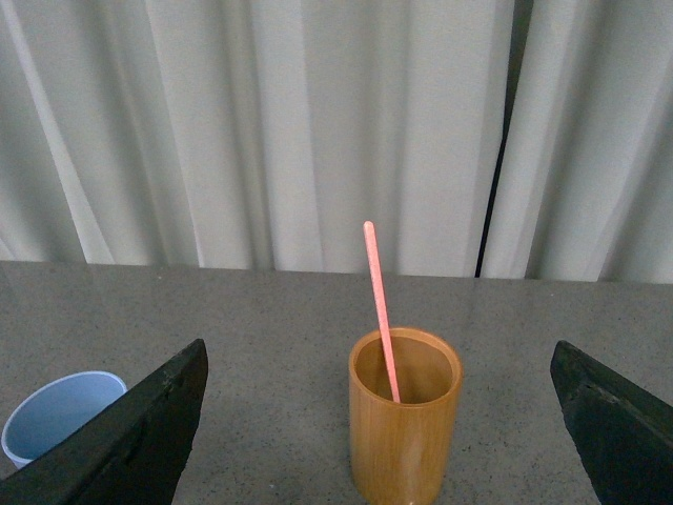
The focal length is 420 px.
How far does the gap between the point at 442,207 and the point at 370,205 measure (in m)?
0.103

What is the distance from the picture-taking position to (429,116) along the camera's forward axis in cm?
51.8

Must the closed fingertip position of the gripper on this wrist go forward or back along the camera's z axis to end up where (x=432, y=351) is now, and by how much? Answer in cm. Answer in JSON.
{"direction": "forward", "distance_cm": 22.6}

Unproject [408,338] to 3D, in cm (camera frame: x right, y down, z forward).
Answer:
(5.6, 6.3, 33.2)

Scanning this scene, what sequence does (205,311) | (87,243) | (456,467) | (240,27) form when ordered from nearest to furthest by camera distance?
(456,467)
(240,27)
(205,311)
(87,243)

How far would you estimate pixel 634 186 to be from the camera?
22.07 inches

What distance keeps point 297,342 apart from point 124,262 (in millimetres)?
366

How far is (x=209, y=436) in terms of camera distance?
1.319 ft

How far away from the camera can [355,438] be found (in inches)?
12.64

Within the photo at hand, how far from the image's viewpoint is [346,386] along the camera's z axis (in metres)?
0.456

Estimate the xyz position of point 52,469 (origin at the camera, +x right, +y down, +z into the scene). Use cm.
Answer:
(-4.3, 3.2, 6.2)

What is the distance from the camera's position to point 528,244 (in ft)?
2.026

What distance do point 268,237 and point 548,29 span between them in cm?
46.7

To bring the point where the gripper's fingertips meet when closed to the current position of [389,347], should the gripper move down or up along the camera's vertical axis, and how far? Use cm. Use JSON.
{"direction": "down", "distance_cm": 4.8}

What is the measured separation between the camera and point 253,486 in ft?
1.175

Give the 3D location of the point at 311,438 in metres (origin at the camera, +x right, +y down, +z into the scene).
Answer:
(-0.025, 0.172, 0.399)

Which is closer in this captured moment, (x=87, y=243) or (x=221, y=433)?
(x=221, y=433)

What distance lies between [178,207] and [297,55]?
317 millimetres

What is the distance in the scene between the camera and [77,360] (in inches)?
19.56

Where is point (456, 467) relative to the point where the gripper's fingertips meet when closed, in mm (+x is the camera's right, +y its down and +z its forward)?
(99, 164, 270)

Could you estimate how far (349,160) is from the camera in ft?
1.864

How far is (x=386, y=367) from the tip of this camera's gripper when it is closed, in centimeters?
25.8

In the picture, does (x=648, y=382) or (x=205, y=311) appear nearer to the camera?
(x=648, y=382)

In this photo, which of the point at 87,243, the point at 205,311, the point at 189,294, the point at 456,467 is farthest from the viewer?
the point at 87,243

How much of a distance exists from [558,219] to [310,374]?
1.410 ft

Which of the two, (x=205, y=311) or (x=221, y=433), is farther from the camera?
(x=205, y=311)

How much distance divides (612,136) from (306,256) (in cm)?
44.3
